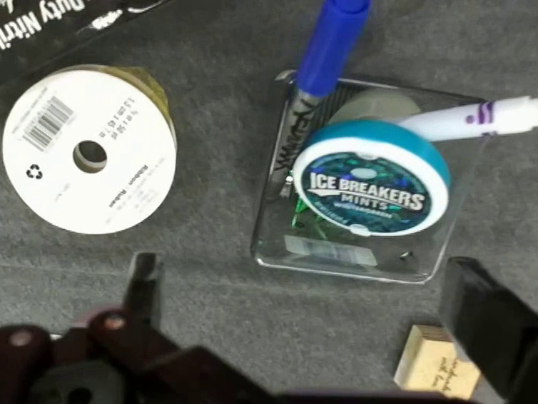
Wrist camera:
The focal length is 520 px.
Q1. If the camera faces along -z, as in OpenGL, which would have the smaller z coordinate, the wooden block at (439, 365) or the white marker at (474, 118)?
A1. the wooden block

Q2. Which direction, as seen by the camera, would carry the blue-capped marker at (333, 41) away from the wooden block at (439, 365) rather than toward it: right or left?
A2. left

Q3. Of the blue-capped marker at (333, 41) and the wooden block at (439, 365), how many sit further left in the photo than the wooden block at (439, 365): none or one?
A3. one

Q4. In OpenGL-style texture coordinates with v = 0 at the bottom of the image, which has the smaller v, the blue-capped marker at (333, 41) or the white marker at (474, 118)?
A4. the white marker

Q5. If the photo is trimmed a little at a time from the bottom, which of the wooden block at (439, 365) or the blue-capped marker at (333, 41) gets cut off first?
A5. the wooden block

